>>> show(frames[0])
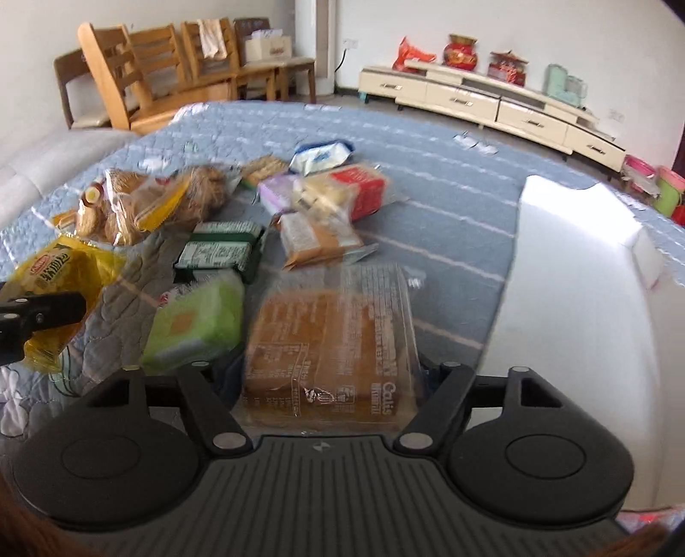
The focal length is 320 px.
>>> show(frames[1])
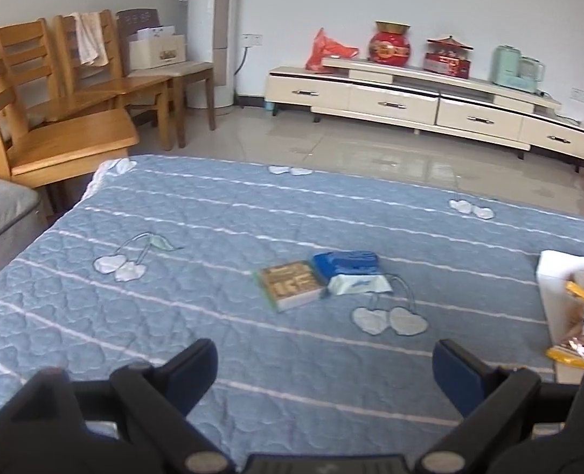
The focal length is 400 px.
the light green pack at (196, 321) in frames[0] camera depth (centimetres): 14.9
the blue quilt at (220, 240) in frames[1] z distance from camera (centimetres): 42.8
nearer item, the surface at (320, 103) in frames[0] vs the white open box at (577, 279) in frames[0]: white open box at (577, 279) in frames[0]
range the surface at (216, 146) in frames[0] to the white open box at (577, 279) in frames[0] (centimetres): 41.6
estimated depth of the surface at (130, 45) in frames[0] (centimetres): 97.9
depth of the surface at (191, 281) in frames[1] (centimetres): 36.8
